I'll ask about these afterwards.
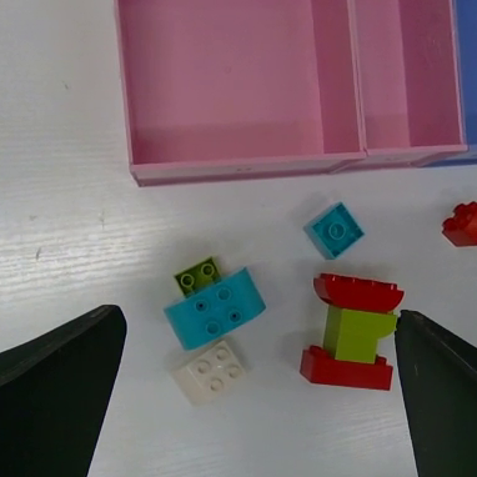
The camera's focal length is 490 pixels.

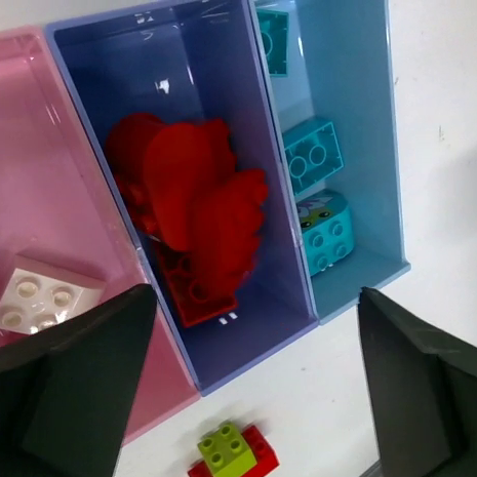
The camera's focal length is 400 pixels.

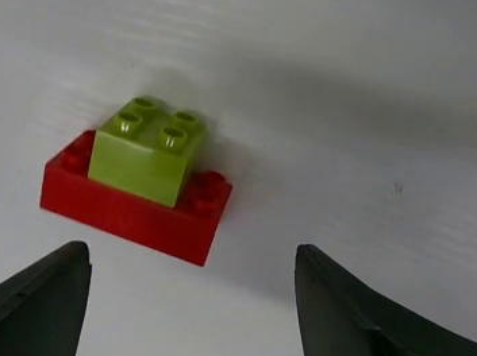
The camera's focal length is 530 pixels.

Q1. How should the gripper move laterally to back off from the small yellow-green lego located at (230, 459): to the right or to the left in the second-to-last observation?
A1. right

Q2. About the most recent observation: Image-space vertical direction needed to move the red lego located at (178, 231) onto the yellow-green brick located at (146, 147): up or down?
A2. up

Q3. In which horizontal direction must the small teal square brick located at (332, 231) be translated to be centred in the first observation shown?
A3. left

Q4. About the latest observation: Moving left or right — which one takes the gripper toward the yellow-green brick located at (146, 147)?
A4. left

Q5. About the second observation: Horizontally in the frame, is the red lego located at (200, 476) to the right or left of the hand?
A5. left

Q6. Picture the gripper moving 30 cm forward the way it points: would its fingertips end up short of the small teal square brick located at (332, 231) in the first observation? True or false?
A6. false

